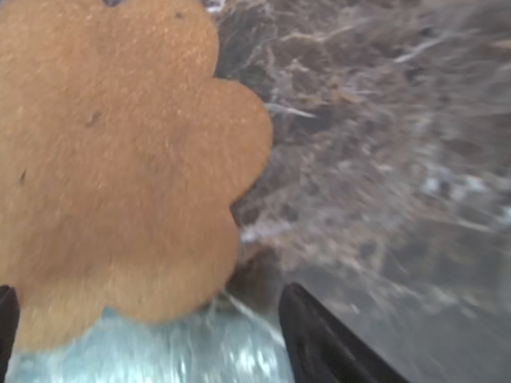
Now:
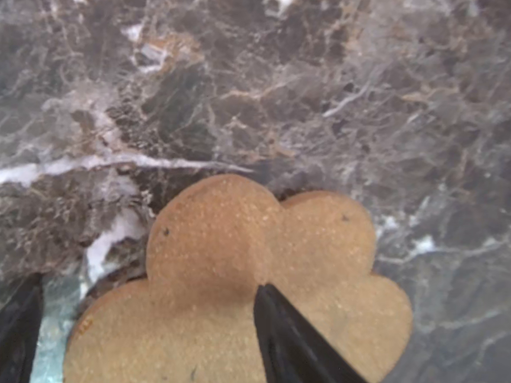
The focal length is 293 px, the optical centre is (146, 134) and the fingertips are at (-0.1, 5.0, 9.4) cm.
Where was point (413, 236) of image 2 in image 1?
[502, 202]
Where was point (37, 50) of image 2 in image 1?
out of view
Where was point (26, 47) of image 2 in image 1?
out of view
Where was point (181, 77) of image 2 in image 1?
[241, 18]
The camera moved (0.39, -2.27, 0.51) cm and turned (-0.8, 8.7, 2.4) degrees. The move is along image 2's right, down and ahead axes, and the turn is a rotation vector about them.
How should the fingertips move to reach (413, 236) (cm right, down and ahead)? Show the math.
Same point in image 1: (502, 202)
Lens distortion: small
With the camera's turn undone = (502, 202) rotated by (0.8, -8.7, -2.4) degrees = (410, 176)
Shift in y = 176 − 236 = -60 px
Pixels from centre = 176 − 134 = 42 px
Depth = (focal length × move down − pixels from centre × move ahead) / shift = (293 × (-2.27) − 42 × 0.51) / (-60) = (-665.11 − 21.42) / (-60) = -686.53 / (-60) = 11.4 cm
Right of the camera ≈ 10.4 cm
Down from the camera ≈ 3.7 cm
Offset = (right, down, depth) − fingertips = (10.4, 3.7, 11.4) − (-0.1, 5.0, 9.4) = (10.5, -1.3, 2.0) cm
Is that point where the fingertips would close? no
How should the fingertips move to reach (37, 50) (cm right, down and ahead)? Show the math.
Same point in image 1: out of view, so can't triangulate
Depth ≈ 9.6 cm
Right of the camera ≈ -3.6 cm
Down from the camera ≈ -2.6 cm
Offset = (right, down, depth) − fingertips = (-3.6, -2.6, 9.6) − (-0.1, 5.0, 9.4) = (-3.5, -7.6, 0.2) cm
Is that point where the fingertips would close? no
